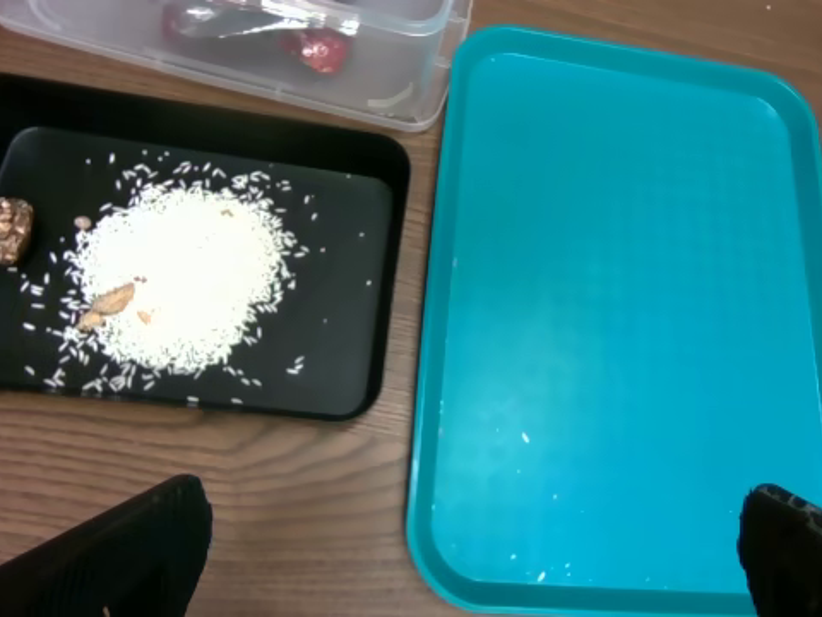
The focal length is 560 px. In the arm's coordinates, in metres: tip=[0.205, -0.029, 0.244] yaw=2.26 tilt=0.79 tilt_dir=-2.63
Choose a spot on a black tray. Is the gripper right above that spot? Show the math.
Black tray: pixel (62, 122)
Going straight down, the gripper lands at: (397, 497)
Offset right in the picture ≈ -0.229 m
Offset up in the picture ≈ 0.227 m
Picture right, in the arm's axes = (cos(yaw), sin(yaw)) = (cos(2.26), sin(2.26)) = (-0.636, 0.772)
Picture up, in the arm's axes = (-sin(yaw), cos(yaw)) = (-0.772, -0.636)
Move = offset right * picture right + offset up * picture up = -0.229 * (-0.636, 0.772) + 0.227 * (-0.772, -0.636) = (-0.030, -0.321) m
New position = tip + move = (0.205, -0.029) + (-0.030, -0.321) = (0.175, -0.350) m
Length of the move = sqrt((-0.030)^2 + (-0.321)^2) = 0.322 m
Lined up (within 0.02 m)? 0.322 >= 0.02, so no
